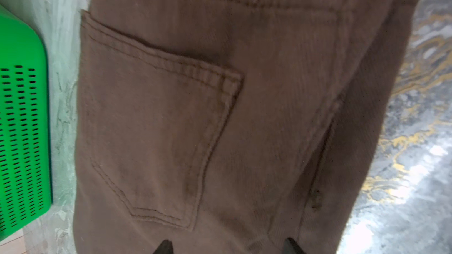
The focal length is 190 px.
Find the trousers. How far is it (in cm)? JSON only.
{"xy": [260, 66], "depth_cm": 8.2}
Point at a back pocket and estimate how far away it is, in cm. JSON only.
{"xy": [157, 130], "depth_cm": 11.5}
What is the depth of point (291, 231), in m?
0.123
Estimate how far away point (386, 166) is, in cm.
10.0
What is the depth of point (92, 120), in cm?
14.1
